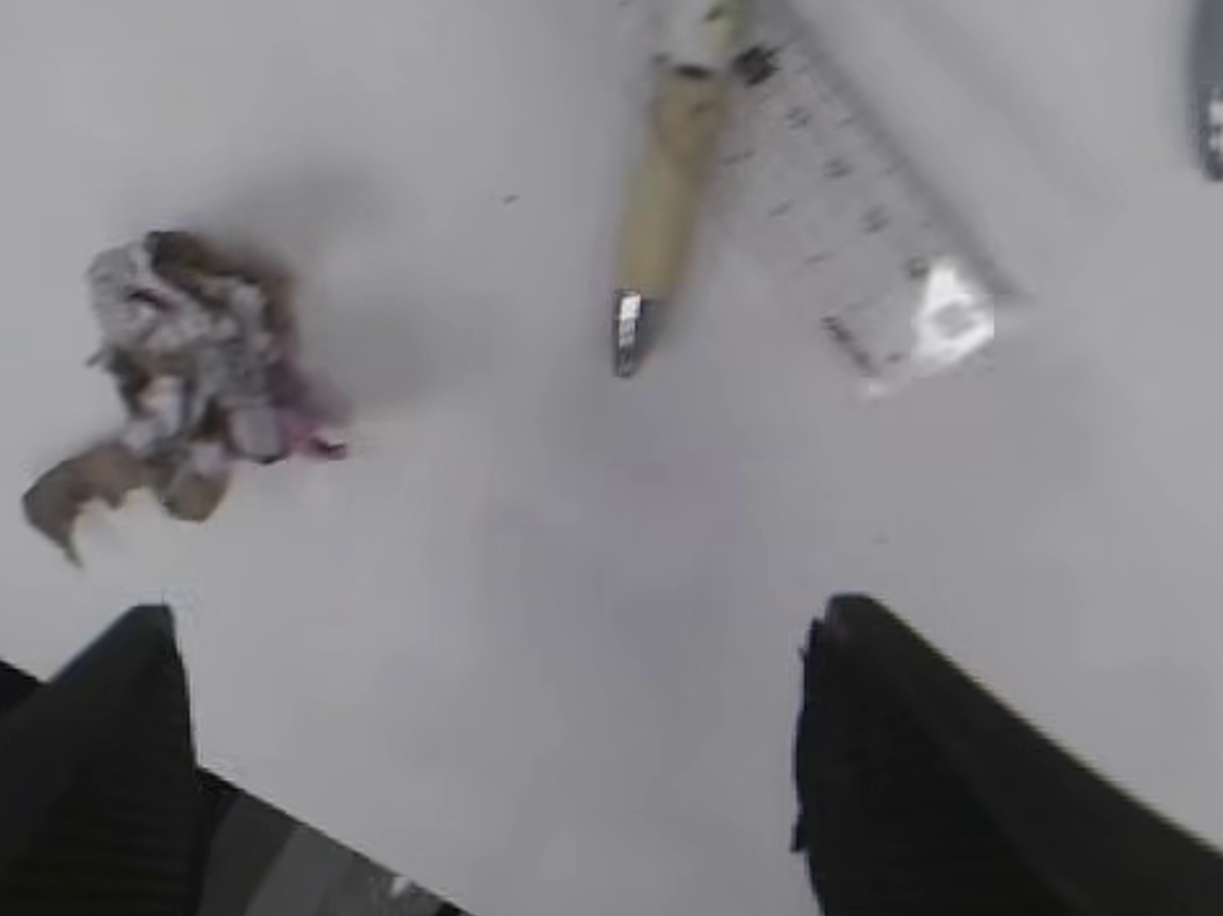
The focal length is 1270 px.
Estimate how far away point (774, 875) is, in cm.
26.1
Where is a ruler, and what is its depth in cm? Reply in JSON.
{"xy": [820, 199], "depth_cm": 20.1}
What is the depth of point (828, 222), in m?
0.201
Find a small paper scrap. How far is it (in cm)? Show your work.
Location: (196, 321)
Edge pixels: (107, 252), (200, 520)
Size in the image = sqrt((200 - 107)^2 + (520 - 252)^2) = 284 px
Physical size: about 4.7 cm
Distance = focal length * physical size / size in the image = 1270 * 4.7 / 284 = 21.0 cm
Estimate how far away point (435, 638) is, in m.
0.252
